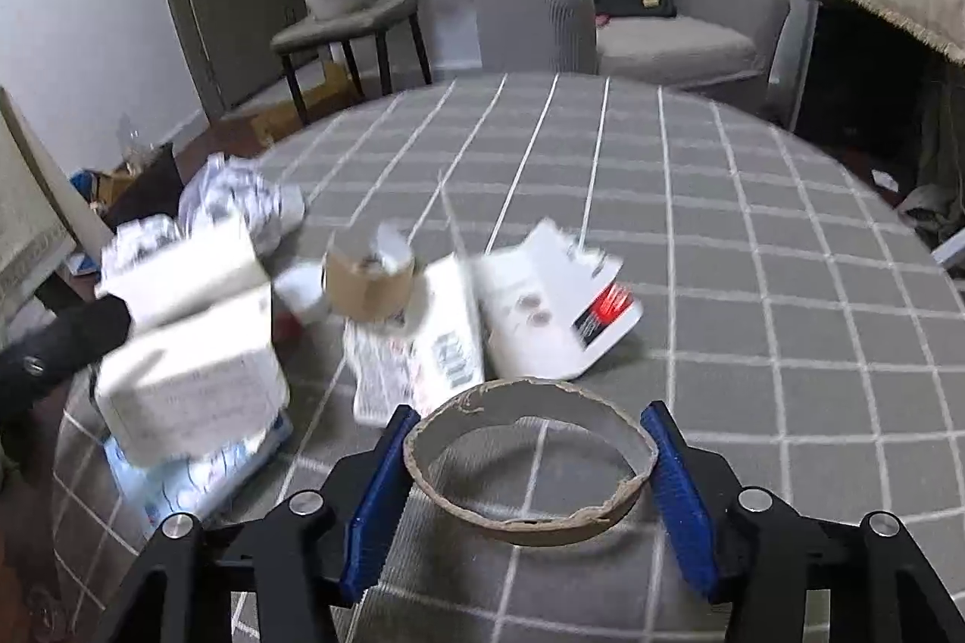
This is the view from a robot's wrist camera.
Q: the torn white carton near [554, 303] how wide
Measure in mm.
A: 54 mm
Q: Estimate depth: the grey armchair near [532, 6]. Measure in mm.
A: 753 mm
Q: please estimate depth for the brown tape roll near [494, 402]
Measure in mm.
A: 129 mm
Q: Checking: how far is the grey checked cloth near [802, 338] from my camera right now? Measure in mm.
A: 163 mm
